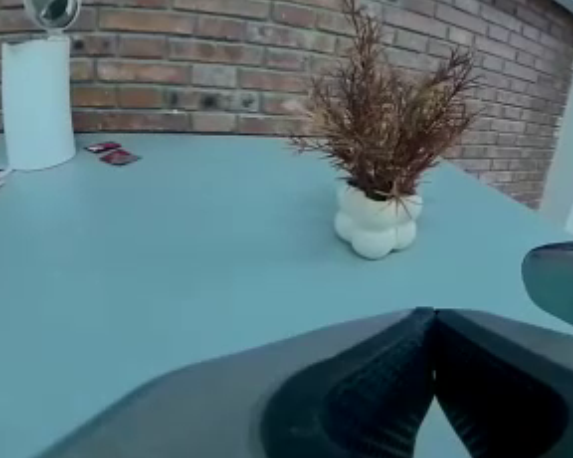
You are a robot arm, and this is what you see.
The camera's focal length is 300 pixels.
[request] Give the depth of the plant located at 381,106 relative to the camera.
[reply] 0.252m
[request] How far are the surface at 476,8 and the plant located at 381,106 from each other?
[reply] 0.859m
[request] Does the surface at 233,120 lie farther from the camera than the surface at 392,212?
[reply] yep
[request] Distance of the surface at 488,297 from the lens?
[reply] 0.271m
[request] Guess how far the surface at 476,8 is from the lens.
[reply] 0.656m
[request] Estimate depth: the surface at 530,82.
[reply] 0.813m
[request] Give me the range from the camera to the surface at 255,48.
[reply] 0.691m
